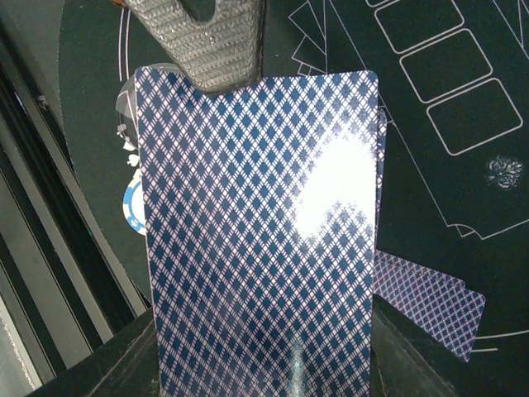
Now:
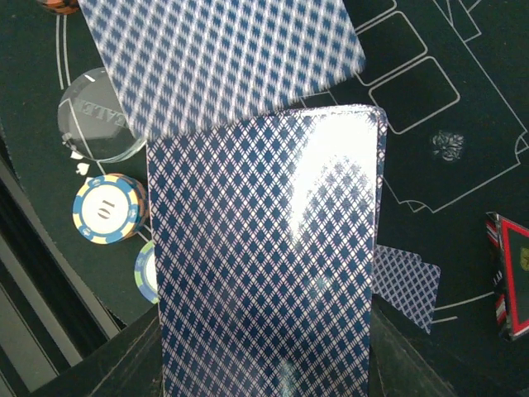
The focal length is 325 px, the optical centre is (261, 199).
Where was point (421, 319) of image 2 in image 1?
[459, 347]
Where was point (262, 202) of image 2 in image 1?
moved
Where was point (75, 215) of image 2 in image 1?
[125, 205]
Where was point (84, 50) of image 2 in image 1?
[143, 44]
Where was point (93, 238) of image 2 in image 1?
[140, 230]
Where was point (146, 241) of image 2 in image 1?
hidden
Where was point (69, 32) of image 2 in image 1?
[132, 26]
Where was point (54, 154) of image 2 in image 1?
[108, 143]
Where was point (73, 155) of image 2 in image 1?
[125, 146]
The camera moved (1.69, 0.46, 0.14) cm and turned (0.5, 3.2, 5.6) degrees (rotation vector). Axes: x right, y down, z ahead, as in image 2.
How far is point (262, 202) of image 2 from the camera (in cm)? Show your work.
Same point in image 1: it moved, so can't triangulate
Depth by eye ≈ 8.3 cm
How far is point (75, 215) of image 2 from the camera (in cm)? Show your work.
Same point in image 1: (125, 205)
Lens distortion: small
Corrected for the turn = (125, 205) rotated by (-0.5, -3.2, -5.6) degrees = (105, 223)
Shift in x = 105 − 75 = 30 px
Pixels from centre = 105 − 261 = -156 px
Depth = (focal length × move right − pixels from centre × move ahead) ÷ shift = (325 × 1.69 − (-156) × 0.14) ÷ 30 = (549.25 − (-21.84)) ÷ 30 = 571.09 ÷ 30 = 19.0 cm
